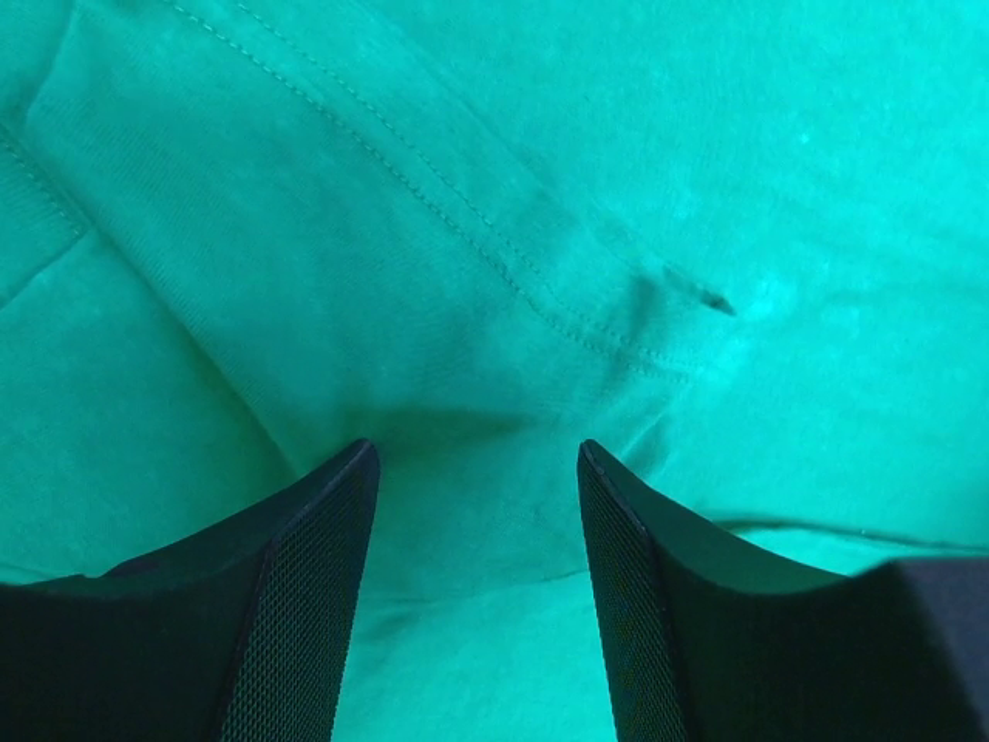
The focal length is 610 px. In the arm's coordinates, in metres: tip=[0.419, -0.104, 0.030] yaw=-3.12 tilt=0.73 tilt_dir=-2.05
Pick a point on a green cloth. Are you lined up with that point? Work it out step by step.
Green cloth: at (441, 232)
Where the gripper would land if it went straight down: (464, 446)
Offset right in the image ≈ -0.006 m
Offset up in the image ≈ 0.054 m
Image right, in the arm's axes = (cos(yaw), sin(yaw)) = (cos(-3.12), sin(-3.12)) = (-1.000, -0.022)
Image up, in the arm's axes = (-sin(yaw), cos(yaw)) = (0.022, -1.000)
Move = offset right · image right + offset up · image up = -0.006 · (-1.000, -0.022) + 0.054 · (0.022, -1.000) = (0.007, -0.054) m
Goal = tip + move = (0.419, -0.104) + (0.007, -0.054) = (0.426, -0.158) m
Distance to move = √(0.007² + (-0.054)²) = 0.054 m
Lined up (within 0.02 m)? 0.054 ≥ 0.02, so no
